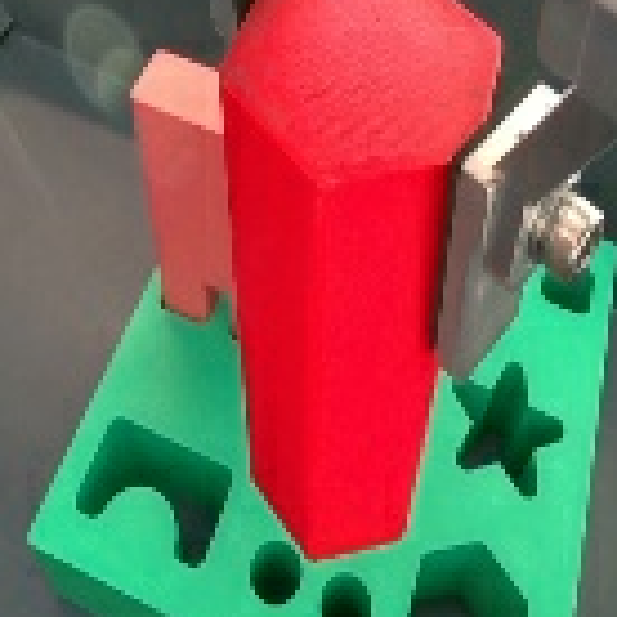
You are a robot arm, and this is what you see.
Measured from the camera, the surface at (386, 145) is 0.119 meters away.
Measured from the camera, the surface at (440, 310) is 0.141 meters away.
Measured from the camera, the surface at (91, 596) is 0.314 meters away.
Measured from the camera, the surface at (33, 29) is 0.518 meters away.
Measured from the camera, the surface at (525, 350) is 0.351 meters away.
